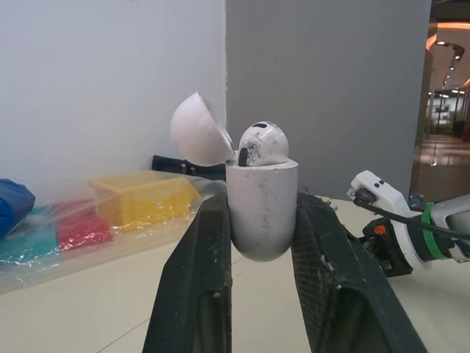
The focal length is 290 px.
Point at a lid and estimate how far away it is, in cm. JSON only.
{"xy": [204, 143], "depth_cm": 7.9}
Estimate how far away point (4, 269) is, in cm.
33.7
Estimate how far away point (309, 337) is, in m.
0.07
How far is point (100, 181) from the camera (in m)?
0.57
